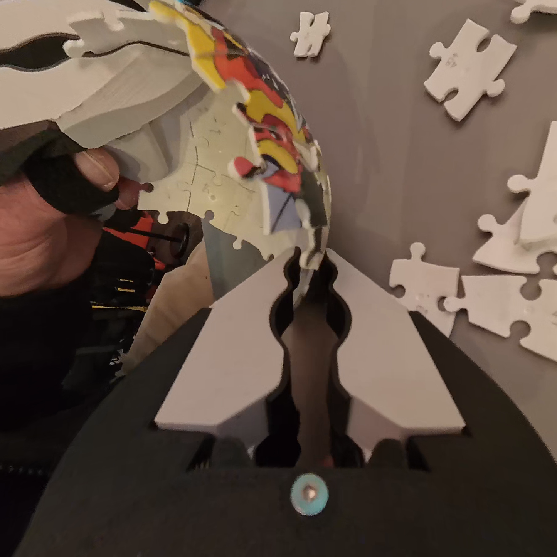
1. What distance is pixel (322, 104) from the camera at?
7.2 inches.
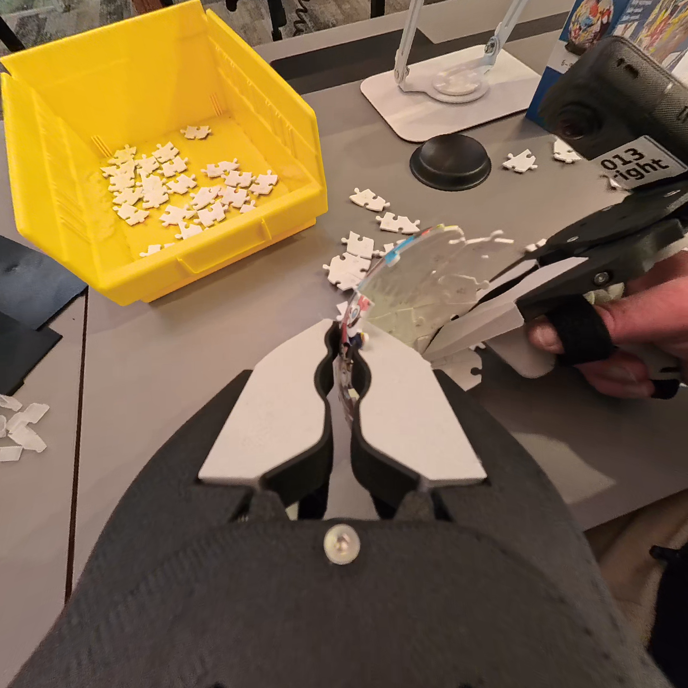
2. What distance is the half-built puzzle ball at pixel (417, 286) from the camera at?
6.5 inches.
